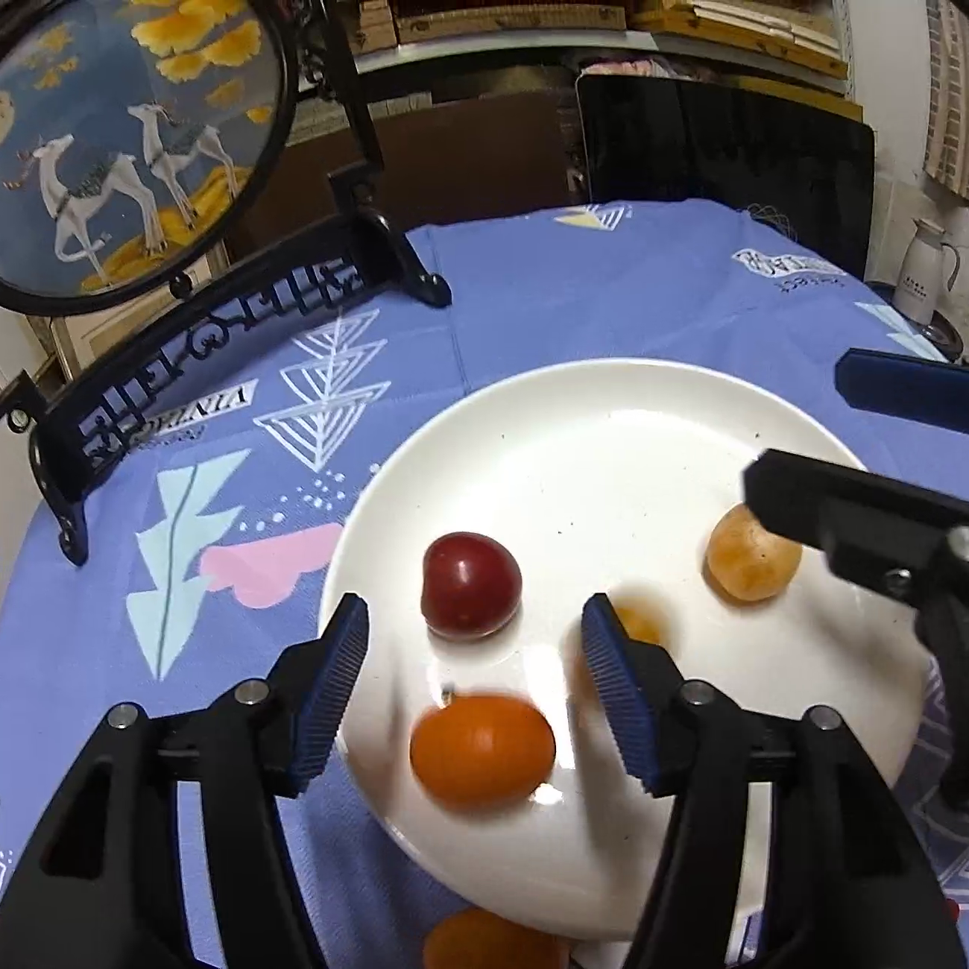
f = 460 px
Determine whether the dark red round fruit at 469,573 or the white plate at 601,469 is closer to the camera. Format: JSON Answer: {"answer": "dark red round fruit"}
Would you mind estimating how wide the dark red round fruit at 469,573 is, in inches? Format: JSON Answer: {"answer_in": 1.4}
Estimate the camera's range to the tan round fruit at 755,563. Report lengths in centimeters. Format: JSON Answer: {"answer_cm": 15.0}
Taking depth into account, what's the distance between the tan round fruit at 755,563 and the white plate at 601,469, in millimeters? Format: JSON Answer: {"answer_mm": 92}
